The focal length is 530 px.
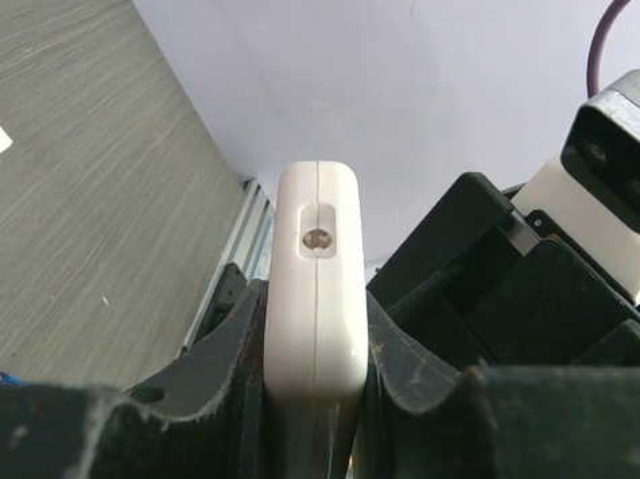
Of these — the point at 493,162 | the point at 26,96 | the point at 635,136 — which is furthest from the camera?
the point at 493,162

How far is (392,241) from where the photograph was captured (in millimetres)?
859

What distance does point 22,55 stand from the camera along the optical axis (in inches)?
17.27

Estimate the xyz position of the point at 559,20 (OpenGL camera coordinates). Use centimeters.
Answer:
(30.6, 27.9, -66.0)

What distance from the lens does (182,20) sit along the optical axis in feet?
2.246

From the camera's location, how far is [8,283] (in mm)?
358

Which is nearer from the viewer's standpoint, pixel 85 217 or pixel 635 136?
pixel 635 136

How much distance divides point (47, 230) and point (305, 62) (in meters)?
0.426

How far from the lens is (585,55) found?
2.246 ft

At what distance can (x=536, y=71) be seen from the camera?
27.45 inches

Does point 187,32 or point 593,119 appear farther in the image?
point 187,32

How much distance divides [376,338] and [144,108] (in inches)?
21.95

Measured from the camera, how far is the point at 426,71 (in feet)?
2.320

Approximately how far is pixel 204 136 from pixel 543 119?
47.2 centimetres

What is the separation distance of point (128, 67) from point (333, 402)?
0.590 meters

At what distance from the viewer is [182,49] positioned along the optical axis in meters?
0.704

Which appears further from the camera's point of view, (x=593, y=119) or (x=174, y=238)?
(x=174, y=238)

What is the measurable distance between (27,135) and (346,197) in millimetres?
398

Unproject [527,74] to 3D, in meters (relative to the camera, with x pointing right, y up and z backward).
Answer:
(0.279, 0.222, -0.700)

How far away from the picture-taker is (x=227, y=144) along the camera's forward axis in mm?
779

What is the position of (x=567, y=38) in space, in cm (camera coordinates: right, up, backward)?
(32.1, 26.1, -67.0)

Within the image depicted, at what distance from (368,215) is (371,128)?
144mm

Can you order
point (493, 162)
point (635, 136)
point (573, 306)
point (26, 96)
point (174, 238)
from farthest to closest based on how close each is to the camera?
1. point (493, 162)
2. point (174, 238)
3. point (26, 96)
4. point (573, 306)
5. point (635, 136)
